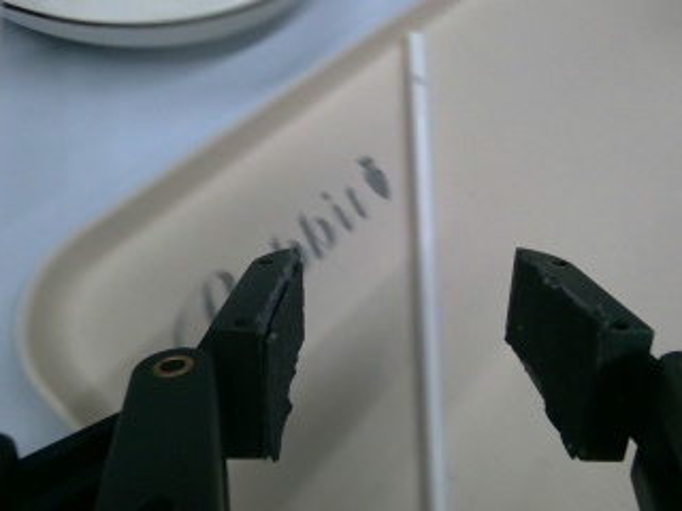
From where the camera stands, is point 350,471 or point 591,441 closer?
point 591,441

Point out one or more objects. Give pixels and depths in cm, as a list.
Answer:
- stick (416, 160): 18.8 cm

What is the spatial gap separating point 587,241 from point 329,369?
11.4cm

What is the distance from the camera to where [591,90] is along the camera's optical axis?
0.22m

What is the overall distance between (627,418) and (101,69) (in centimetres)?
21.9

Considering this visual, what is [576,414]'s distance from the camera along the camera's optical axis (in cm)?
7.3

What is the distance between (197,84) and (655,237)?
0.20m

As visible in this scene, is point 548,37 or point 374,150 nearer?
point 374,150

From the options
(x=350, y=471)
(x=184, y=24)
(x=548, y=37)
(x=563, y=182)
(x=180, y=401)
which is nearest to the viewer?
(x=180, y=401)

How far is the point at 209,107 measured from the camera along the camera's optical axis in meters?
0.19

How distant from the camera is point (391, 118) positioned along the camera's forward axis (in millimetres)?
197

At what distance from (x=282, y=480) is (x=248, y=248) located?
76 millimetres

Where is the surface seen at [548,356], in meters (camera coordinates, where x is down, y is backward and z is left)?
(0.019, -0.082, -0.038)

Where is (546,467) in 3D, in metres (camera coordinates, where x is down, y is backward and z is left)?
(0.067, -0.143, -0.065)

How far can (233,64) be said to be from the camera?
0.20 m

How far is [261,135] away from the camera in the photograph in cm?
18.2

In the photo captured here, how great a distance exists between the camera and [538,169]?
0.631 feet

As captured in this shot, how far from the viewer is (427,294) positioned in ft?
0.54
